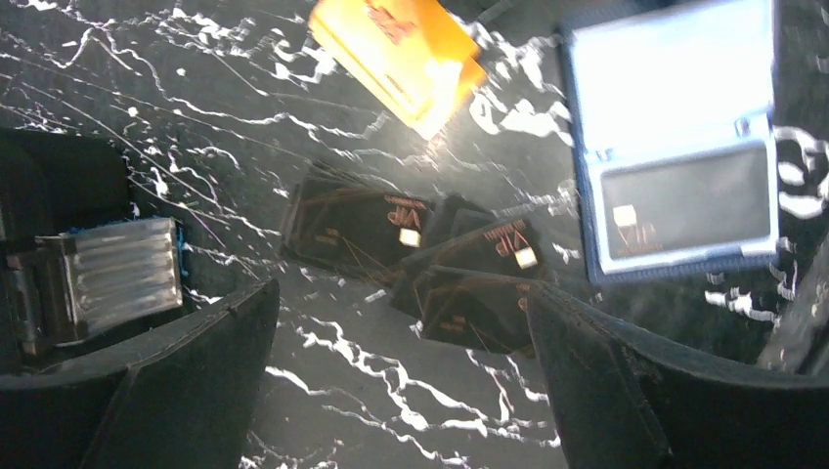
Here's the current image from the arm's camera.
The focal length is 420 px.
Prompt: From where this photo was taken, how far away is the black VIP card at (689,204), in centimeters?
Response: 23.8 centimeters

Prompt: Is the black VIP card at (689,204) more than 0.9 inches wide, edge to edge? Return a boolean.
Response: True

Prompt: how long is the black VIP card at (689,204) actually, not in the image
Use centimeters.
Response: 9.0 centimeters

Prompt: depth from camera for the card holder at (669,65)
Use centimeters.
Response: 22.4 centimeters

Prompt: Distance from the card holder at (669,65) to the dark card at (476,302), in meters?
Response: 0.172 meters

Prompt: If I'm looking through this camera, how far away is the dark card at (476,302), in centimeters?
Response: 27.4 centimeters

